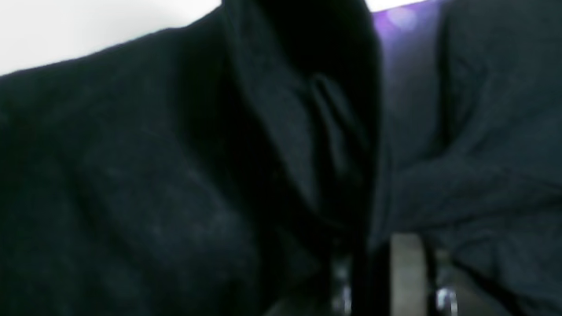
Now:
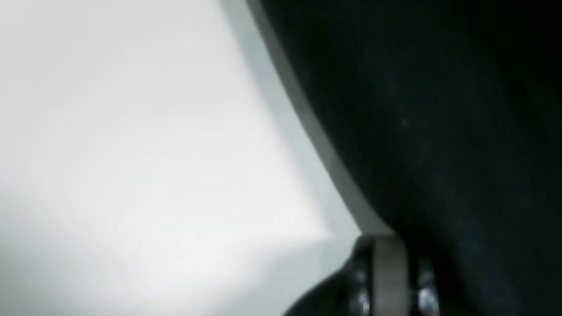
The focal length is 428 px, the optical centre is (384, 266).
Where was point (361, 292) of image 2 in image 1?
on the gripper
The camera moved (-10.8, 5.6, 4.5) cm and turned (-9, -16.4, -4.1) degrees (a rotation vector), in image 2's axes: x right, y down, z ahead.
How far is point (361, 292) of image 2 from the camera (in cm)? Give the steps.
Same point in image 1: it moves with the camera, so can't triangulate
Estimated depth ~ 9.3 cm
